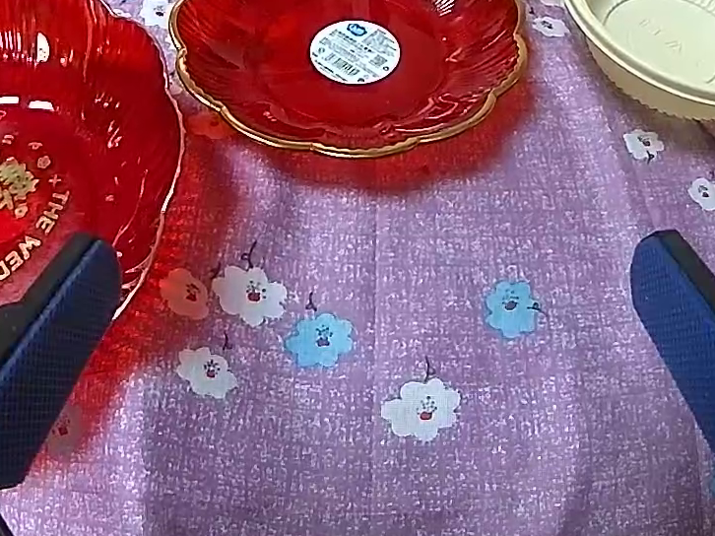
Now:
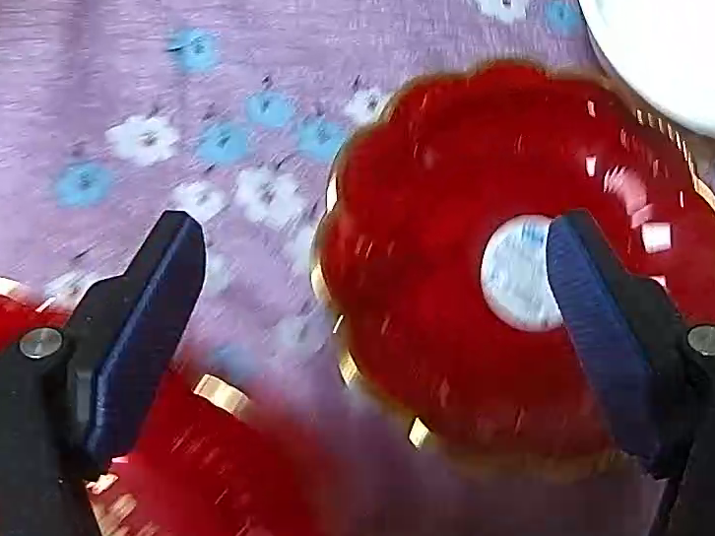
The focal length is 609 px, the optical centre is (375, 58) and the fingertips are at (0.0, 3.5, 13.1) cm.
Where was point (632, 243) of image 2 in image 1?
[438, 25]
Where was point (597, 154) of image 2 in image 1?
out of view
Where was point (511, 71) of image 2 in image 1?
out of view
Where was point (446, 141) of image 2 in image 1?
out of view
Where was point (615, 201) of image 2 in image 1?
[426, 1]
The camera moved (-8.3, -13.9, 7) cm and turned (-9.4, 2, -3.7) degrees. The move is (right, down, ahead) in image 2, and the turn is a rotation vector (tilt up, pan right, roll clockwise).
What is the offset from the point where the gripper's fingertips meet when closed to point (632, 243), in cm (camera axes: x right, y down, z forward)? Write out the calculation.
In image 1: (438, 25)
Lens distortion: noticeable, but triangulation still works here
Corrected for the turn = (438, 25) rotated by (9.4, -2, 3.7) degrees = (423, -73)
Shift in y = -73 − 243 = -316 px
Pixels from centre = -73 − 58 = -131 px
Depth = (focal length × move down − pixels from centre × move ahead) ÷ shift = (609 × (-13.9) − (-131) × 7) ÷ (-316) = (-8465.1 − (-917)) ÷ (-316) = -7548.1 ÷ (-316) = 23.9 cm
Right of the camera ≈ 11.2 cm
Down from the camera ≈ 8.0 cm
From the fingertips = (right, down, depth) − fingertips = (11.2, 8.0, 23.9) − (0.0, 3.5, 13.1) = (11.2, 4.5, 10.8) cm
Between the fingers? no
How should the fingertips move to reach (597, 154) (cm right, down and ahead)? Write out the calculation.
In image 1: out of view, so can't triangulate
Depth ≈ 24.4 cm
Right of the camera ≈ 9.4 cm
Down from the camera ≈ 4.1 cm
From the fingertips = (right, down, depth) − fingertips = (9.4, 4.1, 24.4) − (0.0, 3.5, 13.1) = (9.4, 0.6, 11.3) cm
Between the fingers? no
